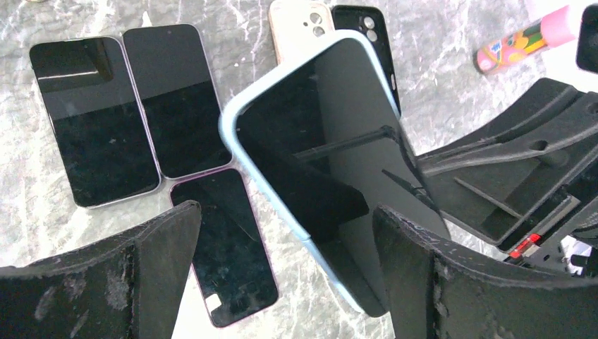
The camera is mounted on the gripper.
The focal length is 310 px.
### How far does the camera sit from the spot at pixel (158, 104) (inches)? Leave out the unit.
11.2

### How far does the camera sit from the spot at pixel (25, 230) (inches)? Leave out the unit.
9.7

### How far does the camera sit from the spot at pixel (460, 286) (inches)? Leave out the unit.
2.7

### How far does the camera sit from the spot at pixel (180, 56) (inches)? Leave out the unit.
11.6

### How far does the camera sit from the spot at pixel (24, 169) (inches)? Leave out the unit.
9.9

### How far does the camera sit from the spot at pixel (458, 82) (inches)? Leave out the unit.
17.5

